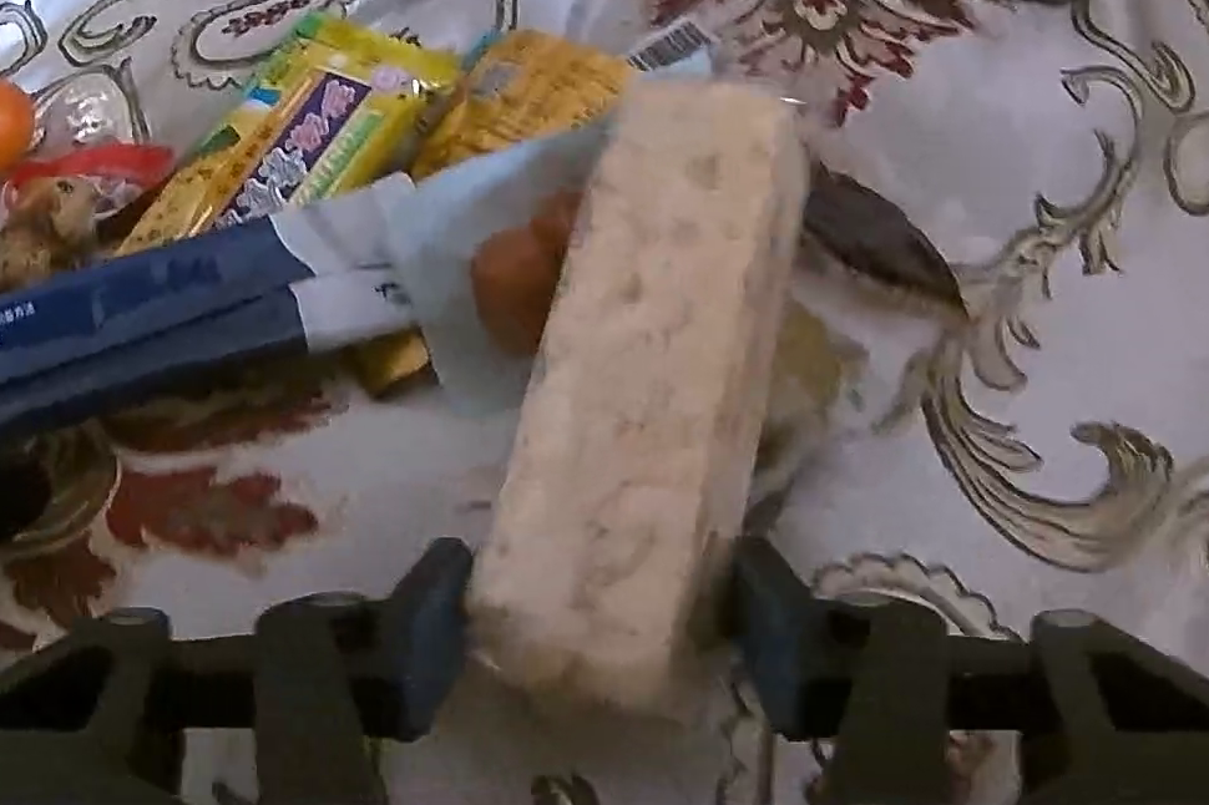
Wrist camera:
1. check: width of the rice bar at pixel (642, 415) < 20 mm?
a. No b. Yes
a
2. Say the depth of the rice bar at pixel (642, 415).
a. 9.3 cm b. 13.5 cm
b
